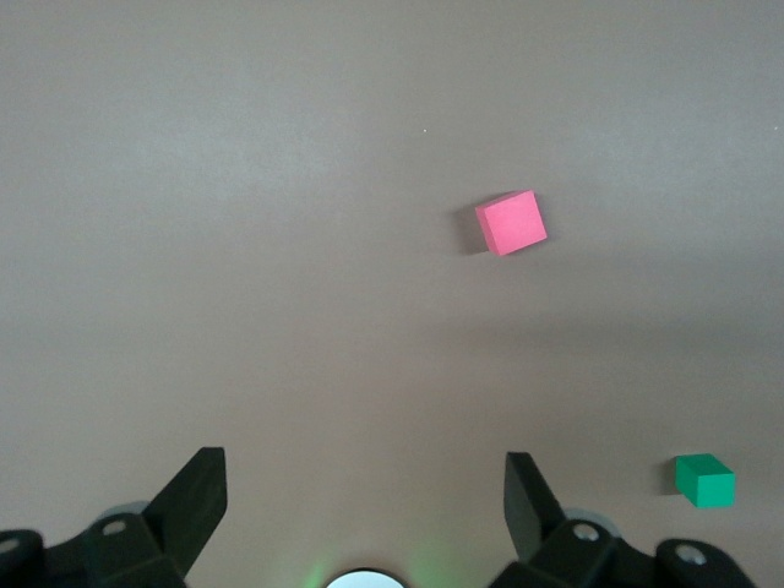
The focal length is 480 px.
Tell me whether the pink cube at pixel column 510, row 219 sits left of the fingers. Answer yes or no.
No.
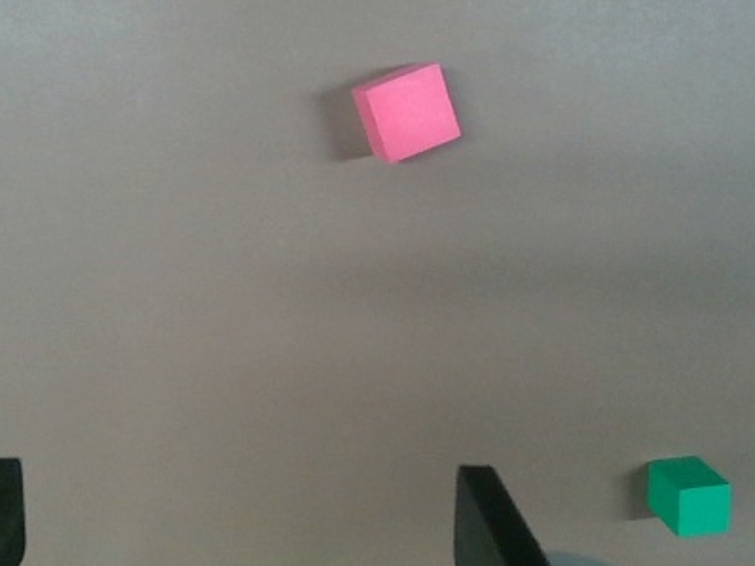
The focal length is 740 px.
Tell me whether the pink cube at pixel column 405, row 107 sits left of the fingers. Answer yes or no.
No.
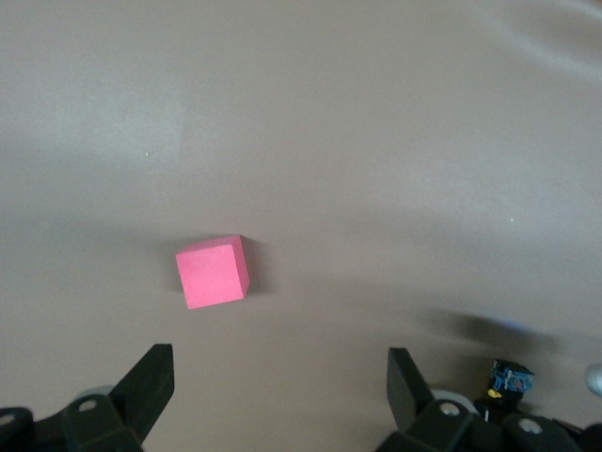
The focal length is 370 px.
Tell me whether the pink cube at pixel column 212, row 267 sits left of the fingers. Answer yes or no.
Yes.
